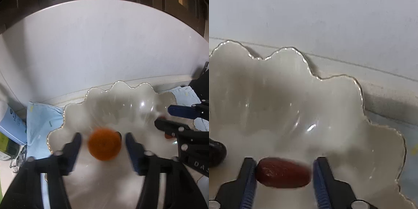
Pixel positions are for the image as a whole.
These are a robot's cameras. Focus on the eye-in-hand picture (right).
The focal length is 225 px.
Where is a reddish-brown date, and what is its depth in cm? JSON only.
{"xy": [283, 172], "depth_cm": 11.3}
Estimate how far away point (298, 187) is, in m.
0.117
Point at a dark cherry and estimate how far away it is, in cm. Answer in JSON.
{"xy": [211, 152], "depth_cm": 18.7}
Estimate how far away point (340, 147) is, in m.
0.179
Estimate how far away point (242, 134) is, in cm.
21.7
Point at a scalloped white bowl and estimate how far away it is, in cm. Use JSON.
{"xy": [355, 93], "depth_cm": 17.7}
